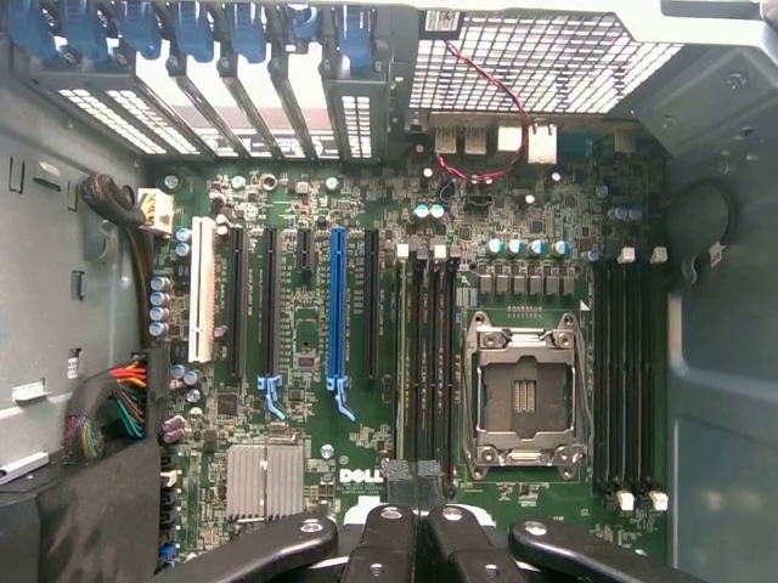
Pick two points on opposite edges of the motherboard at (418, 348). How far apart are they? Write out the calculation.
True size: about 27.1 cm
Opposite edges: (170, 350), (608, 347)
Size in pixels = sqrt((608 - 170)^2 + (350 - 347)^2) = 438 px
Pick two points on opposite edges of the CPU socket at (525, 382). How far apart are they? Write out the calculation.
True size: about 8.4 cm
Opposite edges: (525, 328), (525, 465)
Size in pixels = 465 - 328 = 137 px
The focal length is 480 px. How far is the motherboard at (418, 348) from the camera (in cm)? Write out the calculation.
Depth = focal length * true size / size in pixels = 480 * 27.1 / 438 = 29.7 cm
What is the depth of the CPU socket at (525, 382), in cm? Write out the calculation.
Depth = focal length * true size / size in pixels = 480 * 8.4 / 137 = 29.4 cm
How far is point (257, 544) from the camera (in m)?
0.080
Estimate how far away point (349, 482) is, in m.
0.295
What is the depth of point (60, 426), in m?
0.223
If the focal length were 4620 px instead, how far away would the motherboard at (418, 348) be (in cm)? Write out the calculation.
Depth = focal length * true size / size in pixels = 4620 * 27.1 / 438 = 285.8 cm
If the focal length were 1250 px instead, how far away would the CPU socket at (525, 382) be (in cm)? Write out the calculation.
Depth = focal length * true size / size in pixels = 1250 * 8.4 / 137 = 76.6 cm
